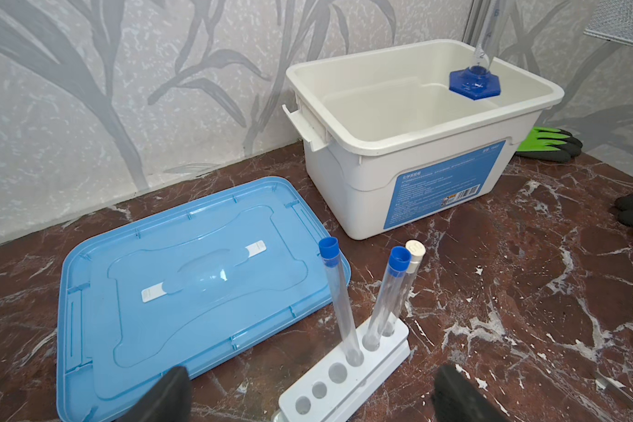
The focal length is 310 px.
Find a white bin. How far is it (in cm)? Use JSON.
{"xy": [354, 156], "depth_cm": 34.4}
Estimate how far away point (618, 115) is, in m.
0.600
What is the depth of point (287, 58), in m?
0.583
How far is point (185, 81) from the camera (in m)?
0.511
